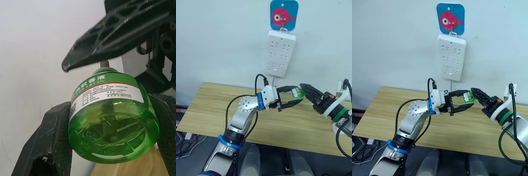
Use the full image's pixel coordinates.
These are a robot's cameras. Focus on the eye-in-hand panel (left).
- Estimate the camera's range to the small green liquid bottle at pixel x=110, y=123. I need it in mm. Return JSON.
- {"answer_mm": 79}
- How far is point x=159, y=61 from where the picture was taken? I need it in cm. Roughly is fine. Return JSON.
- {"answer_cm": 13}
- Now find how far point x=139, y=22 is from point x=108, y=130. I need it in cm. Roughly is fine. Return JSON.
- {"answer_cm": 5}
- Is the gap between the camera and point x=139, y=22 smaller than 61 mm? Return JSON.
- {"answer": false}
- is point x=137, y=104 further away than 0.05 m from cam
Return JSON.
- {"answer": true}
